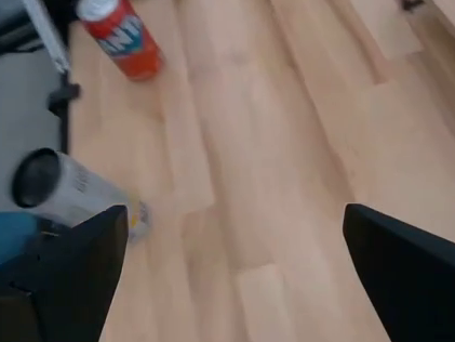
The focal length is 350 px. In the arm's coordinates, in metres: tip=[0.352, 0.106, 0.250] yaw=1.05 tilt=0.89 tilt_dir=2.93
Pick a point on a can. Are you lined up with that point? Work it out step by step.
Can: at (112, 23)
Going straight down, the gripper lands at: (315, 295)
Offset right in the picture ≈ -0.183 m
Offset up in the picture ≈ 0.297 m
Picture right, in the arm's axes = (cos(yaw), sin(yaw)) = (cos(1.05), sin(1.05)) = (0.498, 0.867)
Picture up, in the arm's axes = (-sin(yaw), cos(yaw)) = (-0.867, 0.498)
Move = offset right × picture right + offset up × picture up = -0.183 × (0.498, 0.867) + 0.297 × (-0.867, 0.498) = (-0.349, -0.011) m
Goal = tip + move = (0.352, 0.106) + (-0.349, -0.011) = (0.003, 0.095) m
Length of the move = √((-0.349)² + (-0.011)²) = 0.349 m
Lined up (within 0.02 m)? 0.349 ≥ 0.02, so no
